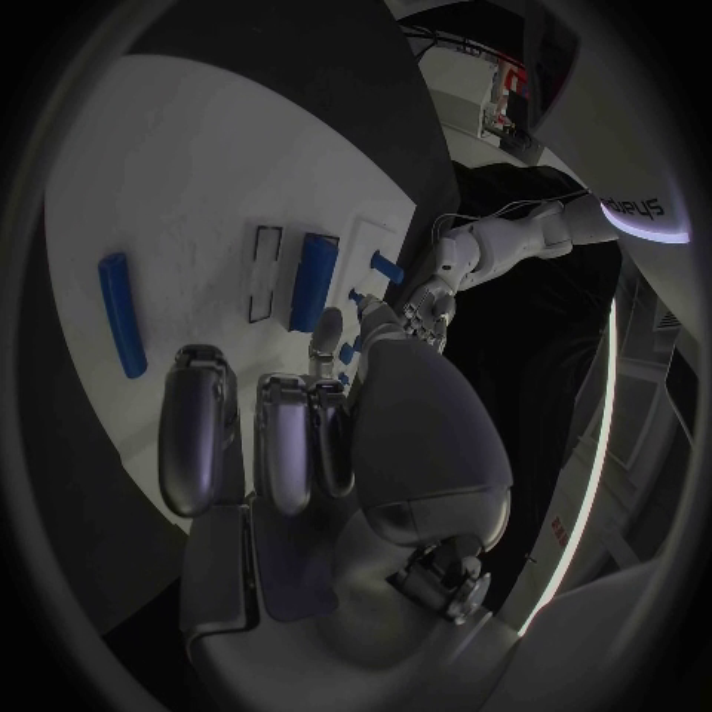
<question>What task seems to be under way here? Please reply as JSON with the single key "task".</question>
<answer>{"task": "handling small blue parts on a white table"}</answer>
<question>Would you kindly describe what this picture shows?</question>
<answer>A dim, wide-angle view shows a metallic robot hand reaching over a white table with several blue pieces on it, while another robotic arm and hand can be seen to the right.</answer>
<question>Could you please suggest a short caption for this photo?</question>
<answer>Robot hand over a white work surface</answer>
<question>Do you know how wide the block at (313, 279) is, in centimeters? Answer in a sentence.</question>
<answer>I'd put it at 2.5 centimetres.</answer>
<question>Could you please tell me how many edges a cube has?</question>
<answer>A cube has 12 edges.</answer>
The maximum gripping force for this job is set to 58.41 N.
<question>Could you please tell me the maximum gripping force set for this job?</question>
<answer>The maximum gripping force is set to 58.41 N.</answer>
